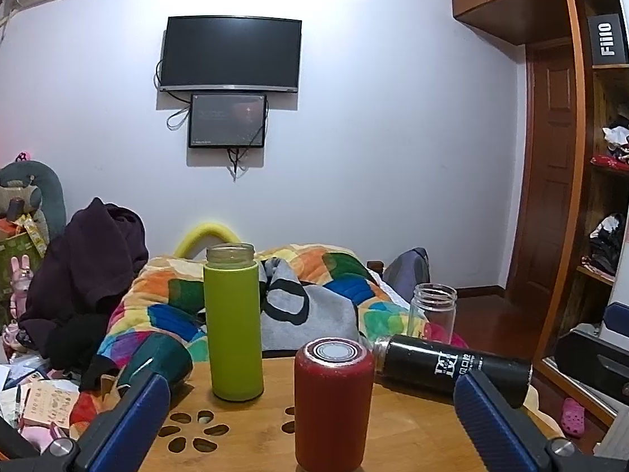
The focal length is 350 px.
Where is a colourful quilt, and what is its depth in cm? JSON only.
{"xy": [339, 266], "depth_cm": 113.7}
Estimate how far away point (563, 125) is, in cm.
174.8
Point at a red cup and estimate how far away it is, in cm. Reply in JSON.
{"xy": [334, 410], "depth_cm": 24.0}
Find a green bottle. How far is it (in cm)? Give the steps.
Pixel: (233, 323)
Endpoints: (206, 324), (260, 321)
Size in the image = sqrt((260 - 206)**2 + (324 - 321)**2) = 54 px
Actual size ~ 6.2 cm
Depth = focal length * actual size / size in the image = 350 * 6.2 / 54 = 40.2 cm
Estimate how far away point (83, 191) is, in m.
1.595
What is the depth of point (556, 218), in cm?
194.0
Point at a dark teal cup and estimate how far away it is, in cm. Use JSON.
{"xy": [156, 359], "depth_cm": 36.4}
